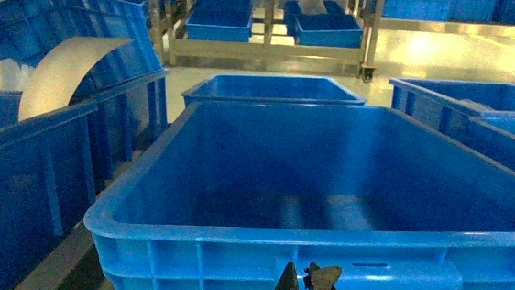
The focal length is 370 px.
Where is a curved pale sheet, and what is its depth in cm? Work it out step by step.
Pixel: (60, 71)
Edges: (19, 118), (98, 38)
Apparent size = √((98 - 19)² + (118 - 38)²) = 112 px
Physical size ≈ 16.6 cm
Distance = focal length · physical size / apparent size = 370 · 16.6 / 112 = 54.8 cm
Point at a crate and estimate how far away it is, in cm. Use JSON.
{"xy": [358, 189], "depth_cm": 64.0}
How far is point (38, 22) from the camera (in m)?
0.56
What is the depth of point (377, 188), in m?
0.62
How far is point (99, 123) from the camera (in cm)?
60.6
